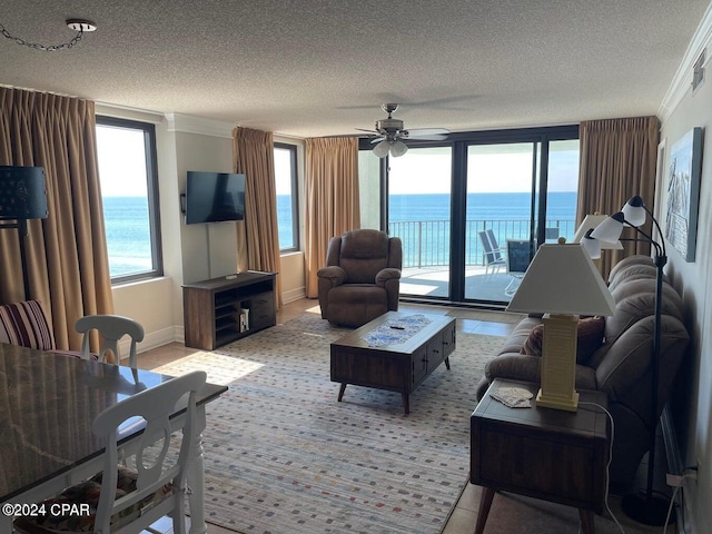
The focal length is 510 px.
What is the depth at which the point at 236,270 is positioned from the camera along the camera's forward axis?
20.6ft

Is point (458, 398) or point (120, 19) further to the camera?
point (458, 398)

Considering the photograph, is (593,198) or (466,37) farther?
(593,198)

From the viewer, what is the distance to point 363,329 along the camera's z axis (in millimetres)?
4270

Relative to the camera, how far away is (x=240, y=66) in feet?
10.8

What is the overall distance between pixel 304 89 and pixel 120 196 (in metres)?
2.33

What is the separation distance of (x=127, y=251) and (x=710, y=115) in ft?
16.4

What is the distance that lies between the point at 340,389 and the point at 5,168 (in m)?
2.63

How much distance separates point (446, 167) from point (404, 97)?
2.81 m

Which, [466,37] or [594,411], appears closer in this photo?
[594,411]

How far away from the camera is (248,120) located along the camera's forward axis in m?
5.71

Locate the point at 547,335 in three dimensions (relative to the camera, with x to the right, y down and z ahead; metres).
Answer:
(0.87, 0.31, 2.33)

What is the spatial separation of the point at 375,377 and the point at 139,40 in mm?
2594

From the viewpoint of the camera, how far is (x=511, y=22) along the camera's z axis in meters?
2.51

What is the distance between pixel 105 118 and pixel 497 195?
15.7 ft

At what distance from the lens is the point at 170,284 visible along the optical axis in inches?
219

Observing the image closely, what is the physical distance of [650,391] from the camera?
246 centimetres

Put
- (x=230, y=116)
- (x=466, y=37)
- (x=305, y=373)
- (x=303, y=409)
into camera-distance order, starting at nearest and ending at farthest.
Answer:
(x=466, y=37), (x=303, y=409), (x=305, y=373), (x=230, y=116)

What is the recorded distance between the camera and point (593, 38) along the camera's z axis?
2777 millimetres

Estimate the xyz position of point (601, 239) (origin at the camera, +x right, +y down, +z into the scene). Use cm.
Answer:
(116, -13, 241)

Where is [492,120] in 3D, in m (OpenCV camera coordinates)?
(1.57, -1.69, 5.89)

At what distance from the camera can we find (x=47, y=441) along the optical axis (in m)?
1.59

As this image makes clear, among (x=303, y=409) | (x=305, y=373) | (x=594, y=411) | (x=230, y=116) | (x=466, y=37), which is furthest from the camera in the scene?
(x=230, y=116)
